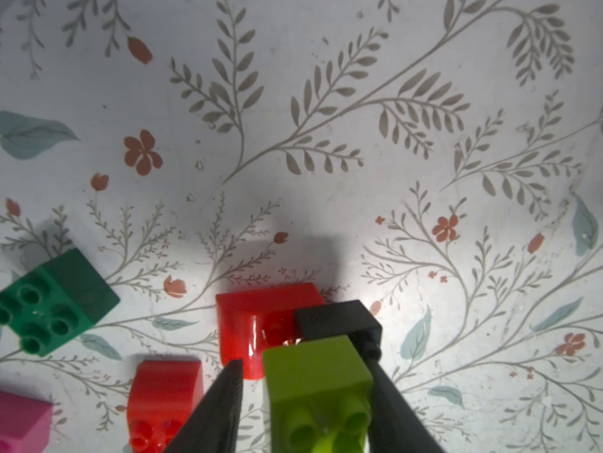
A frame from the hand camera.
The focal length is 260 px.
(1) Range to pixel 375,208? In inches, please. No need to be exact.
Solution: ~5 inches
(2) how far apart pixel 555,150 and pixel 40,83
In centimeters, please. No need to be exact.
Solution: ~22 centimeters
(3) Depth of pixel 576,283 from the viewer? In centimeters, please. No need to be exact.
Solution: ~14 centimeters
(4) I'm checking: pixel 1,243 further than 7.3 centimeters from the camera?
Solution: yep
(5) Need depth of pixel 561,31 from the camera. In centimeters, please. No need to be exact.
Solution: ~10 centimeters
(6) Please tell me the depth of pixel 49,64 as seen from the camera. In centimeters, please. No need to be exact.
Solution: ~10 centimeters
